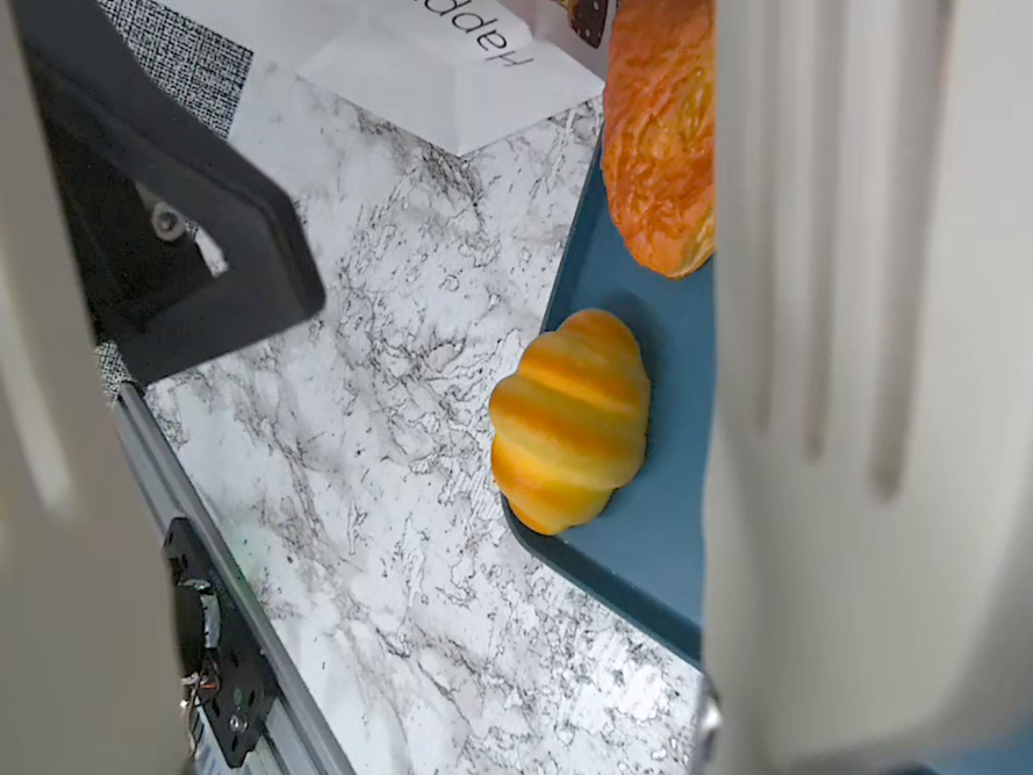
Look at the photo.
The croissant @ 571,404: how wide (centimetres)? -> 7.5
